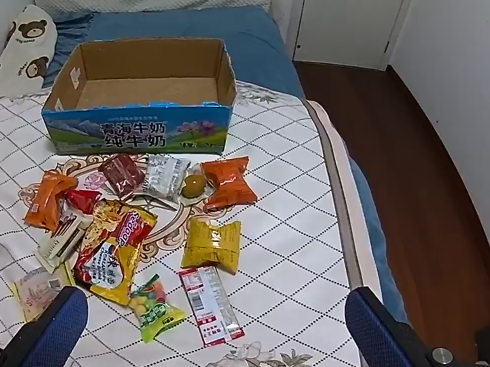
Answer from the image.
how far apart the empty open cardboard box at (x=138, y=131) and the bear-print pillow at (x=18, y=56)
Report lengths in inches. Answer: roughly 52.0 inches
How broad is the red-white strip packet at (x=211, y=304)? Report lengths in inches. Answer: It measures about 2.1 inches.
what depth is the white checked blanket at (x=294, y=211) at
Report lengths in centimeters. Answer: About 51.9 centimeters.
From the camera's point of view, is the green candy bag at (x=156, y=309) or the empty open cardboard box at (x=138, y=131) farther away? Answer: Looks like the empty open cardboard box.
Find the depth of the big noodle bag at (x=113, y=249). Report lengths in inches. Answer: That's 17.6 inches.
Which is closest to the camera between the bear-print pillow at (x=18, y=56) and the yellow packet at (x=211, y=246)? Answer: The yellow packet, it seems.
